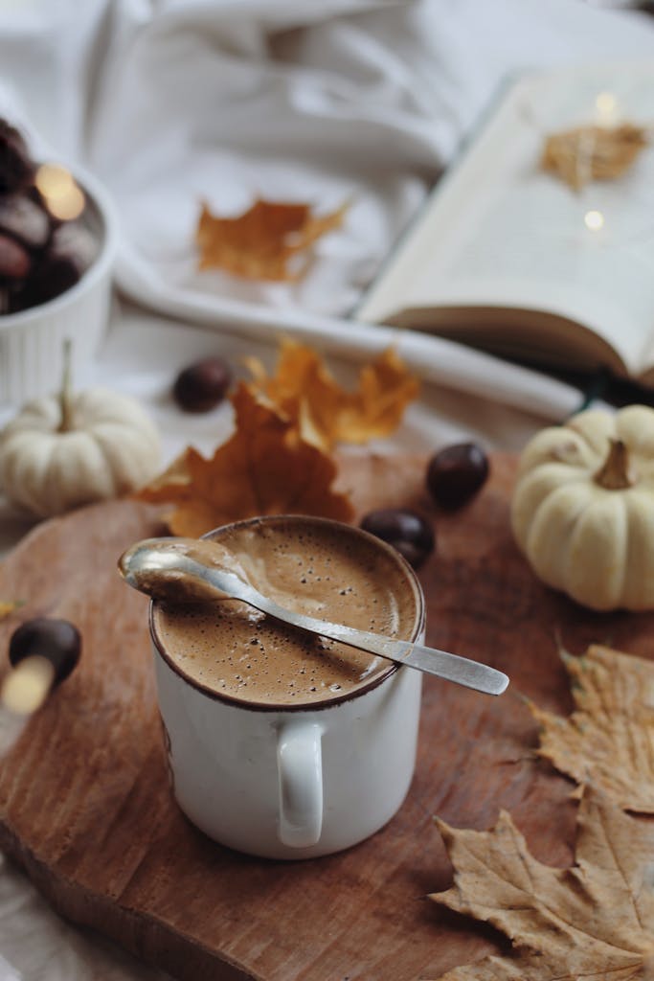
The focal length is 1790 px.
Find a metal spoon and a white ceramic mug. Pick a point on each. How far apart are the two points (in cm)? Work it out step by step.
Metal spoon: at (231, 581), depth ≈ 56.2 cm
White ceramic mug: at (294, 755), depth ≈ 51.6 cm
Difference across the image ≈ 5.2 cm
Depth difference = 56.2 - 51.6 = 4.6 cm
Distance = √(difference across the image² + depth difference²) = √(5.2² + 4.6²) = 6.9 cm
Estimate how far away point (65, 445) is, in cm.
72.4
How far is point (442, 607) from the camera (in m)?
0.67
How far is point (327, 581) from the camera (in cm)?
58.3
